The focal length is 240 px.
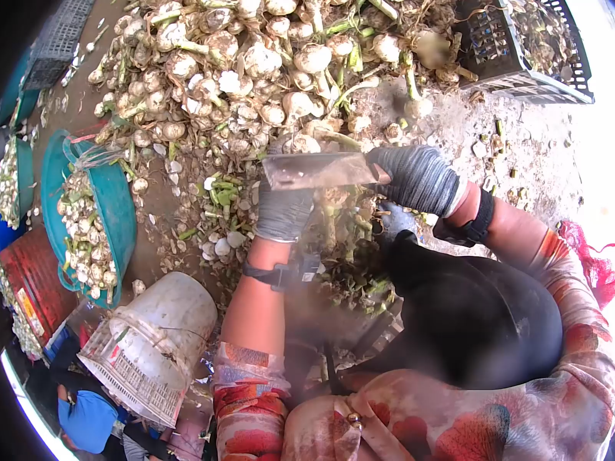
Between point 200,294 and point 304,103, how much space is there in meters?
0.539

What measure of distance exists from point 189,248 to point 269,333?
0.416m

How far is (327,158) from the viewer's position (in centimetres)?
27.8

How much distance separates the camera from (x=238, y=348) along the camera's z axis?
255mm

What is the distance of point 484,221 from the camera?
0.231 metres

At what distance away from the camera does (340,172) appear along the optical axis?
0.884 ft

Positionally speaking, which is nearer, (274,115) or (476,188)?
(476,188)

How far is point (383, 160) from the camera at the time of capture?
0.271 m

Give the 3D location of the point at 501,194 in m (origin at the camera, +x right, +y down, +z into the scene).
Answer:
(0.493, -0.098, 0.452)

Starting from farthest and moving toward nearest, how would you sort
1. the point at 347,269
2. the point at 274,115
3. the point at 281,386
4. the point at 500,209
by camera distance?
the point at 347,269 > the point at 274,115 > the point at 281,386 > the point at 500,209

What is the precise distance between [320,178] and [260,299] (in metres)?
0.157

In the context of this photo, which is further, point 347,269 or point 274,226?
point 347,269

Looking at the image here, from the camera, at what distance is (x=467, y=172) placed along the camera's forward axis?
17.43 inches

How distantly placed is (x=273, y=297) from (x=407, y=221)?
0.328m

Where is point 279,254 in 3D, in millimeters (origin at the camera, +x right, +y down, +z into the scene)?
(-35, 30, 295)

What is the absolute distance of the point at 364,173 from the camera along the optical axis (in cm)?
27.9

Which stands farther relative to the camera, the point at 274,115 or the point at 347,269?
the point at 347,269

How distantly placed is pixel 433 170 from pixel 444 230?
0.319 feet

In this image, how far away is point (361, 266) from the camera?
1.752 feet

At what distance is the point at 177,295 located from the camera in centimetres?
53.2

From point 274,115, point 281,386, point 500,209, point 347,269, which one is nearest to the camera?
point 500,209

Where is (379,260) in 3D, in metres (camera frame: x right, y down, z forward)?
(0.160, 0.068, 0.510)

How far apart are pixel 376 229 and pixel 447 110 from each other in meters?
0.317
